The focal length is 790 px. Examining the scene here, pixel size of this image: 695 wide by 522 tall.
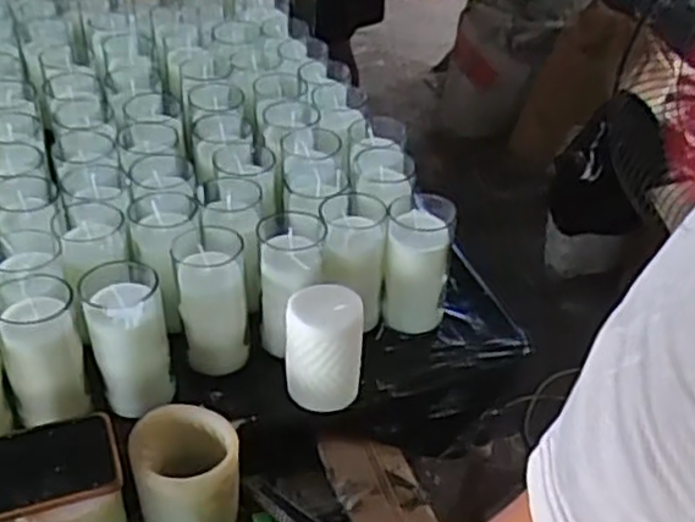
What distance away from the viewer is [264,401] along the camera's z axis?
739mm

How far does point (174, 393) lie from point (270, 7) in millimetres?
656

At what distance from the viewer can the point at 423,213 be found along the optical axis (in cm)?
78.7

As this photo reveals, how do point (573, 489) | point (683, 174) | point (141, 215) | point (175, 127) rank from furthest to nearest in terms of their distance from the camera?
point (683, 174) > point (175, 127) > point (141, 215) > point (573, 489)

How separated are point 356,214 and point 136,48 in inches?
16.05

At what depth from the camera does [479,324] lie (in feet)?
2.80

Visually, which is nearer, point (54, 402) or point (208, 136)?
point (54, 402)

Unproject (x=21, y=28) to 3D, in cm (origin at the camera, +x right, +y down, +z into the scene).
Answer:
(-42.4, -29.7, 105.5)

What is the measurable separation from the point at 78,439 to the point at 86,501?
0.176 feet

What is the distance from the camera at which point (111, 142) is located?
86.0cm

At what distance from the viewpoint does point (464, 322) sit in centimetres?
85.2

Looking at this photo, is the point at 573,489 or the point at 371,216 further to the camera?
the point at 371,216

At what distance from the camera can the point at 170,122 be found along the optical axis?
90.8 cm

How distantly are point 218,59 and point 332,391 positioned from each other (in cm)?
50.9

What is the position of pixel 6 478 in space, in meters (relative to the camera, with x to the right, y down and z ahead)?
(-0.254, 0.162, 0.569)

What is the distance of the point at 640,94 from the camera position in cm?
214.7

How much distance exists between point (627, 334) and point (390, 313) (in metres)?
0.56

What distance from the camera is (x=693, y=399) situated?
0.24 metres

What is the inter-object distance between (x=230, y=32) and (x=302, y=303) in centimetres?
53.9

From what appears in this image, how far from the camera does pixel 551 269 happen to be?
2147 millimetres

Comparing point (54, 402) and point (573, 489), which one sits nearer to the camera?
point (573, 489)

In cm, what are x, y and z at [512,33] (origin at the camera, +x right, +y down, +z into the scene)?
(53.6, -73.0, 270.5)

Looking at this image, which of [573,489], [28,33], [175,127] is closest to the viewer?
[573,489]
